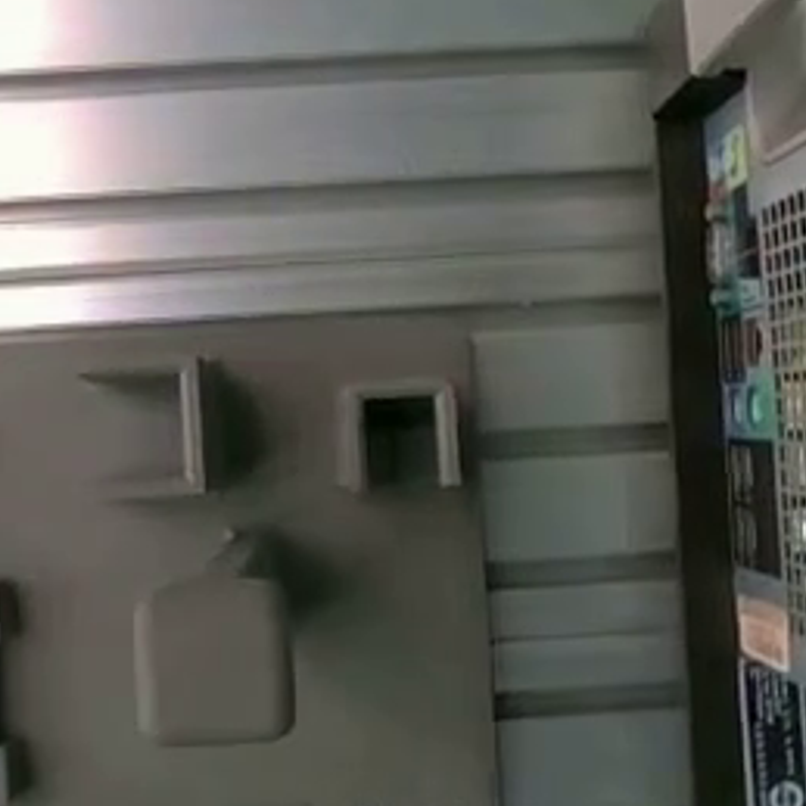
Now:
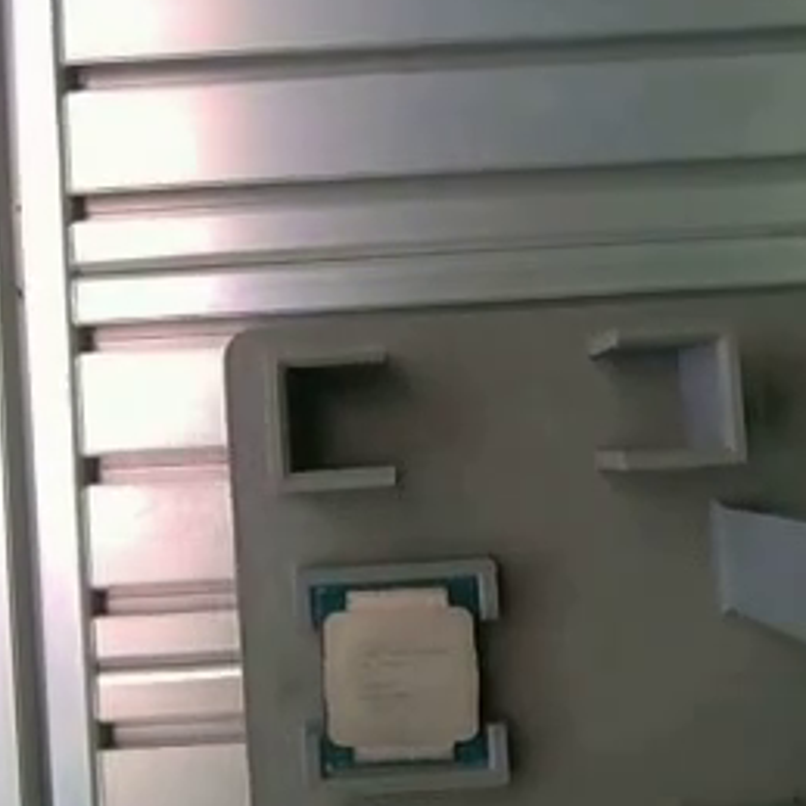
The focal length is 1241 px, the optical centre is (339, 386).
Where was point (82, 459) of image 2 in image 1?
out of view
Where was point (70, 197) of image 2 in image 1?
out of view
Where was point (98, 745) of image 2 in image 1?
out of view
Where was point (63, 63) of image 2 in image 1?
out of view
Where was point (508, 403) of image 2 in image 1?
[27, 431]
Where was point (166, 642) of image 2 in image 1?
out of view
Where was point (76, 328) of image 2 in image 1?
out of view
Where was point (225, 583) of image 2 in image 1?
out of view
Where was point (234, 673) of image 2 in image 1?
out of view
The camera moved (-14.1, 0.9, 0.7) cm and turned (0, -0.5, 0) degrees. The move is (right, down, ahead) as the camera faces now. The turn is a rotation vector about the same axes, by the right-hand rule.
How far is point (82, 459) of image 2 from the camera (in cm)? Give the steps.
In image 1: out of view, so can't triangulate
Estimated depth: about 37.6 cm
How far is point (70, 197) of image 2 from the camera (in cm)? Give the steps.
In image 1: out of view, so can't triangulate
Estimated depth: about 37.8 cm
